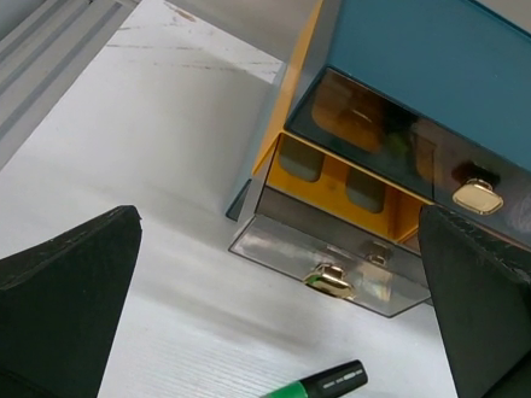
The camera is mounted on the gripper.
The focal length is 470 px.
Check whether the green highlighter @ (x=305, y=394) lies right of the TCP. Yes
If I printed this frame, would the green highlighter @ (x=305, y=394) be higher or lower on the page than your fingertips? Lower
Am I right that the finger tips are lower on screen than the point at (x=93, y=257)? No
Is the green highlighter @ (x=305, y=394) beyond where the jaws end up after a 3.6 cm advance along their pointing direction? No
